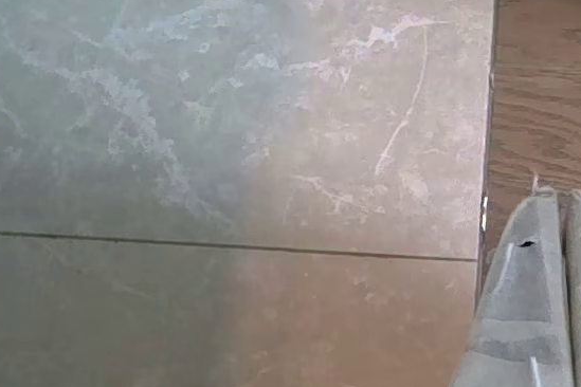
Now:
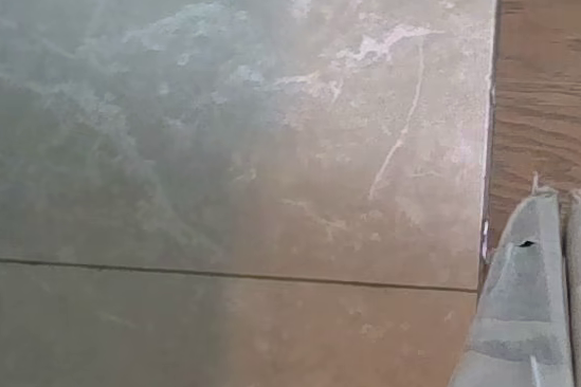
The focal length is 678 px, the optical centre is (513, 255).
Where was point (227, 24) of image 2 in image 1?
[244, 16]
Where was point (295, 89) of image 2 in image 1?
[307, 74]
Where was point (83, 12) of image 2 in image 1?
[111, 5]
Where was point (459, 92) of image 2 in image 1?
[460, 77]
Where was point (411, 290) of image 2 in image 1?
[414, 260]
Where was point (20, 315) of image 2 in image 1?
[37, 286]
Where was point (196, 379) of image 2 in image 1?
[205, 346]
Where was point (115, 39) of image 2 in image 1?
[140, 30]
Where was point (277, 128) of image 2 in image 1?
[289, 110]
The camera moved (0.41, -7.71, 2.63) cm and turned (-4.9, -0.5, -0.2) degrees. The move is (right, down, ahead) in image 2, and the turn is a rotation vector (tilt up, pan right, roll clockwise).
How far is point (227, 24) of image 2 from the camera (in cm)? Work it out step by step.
Match in image 1: (244, 16)
Lens distortion: too large to triangulate
Estimated depth ≈ 58.0 cm
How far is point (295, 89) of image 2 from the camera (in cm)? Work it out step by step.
Match in image 1: (307, 74)
Lens distortion: small
Corrected for the turn = (307, 74) rotated by (4.9, 0.5, 0.2) degrees = (309, 10)
Parallax in y = 10 - 89 = -79 px
Pixels from centre = 10 - 255 = -245 px
Depth = (focal length · move down - pixels from centre · move ahead) / parallax = (678 · (-7.71) - (-245) · 2.63) / (-79) = (-5227.38 - (-644.35)) / (-79) = -4583.03 / (-79) = 58.0 cm
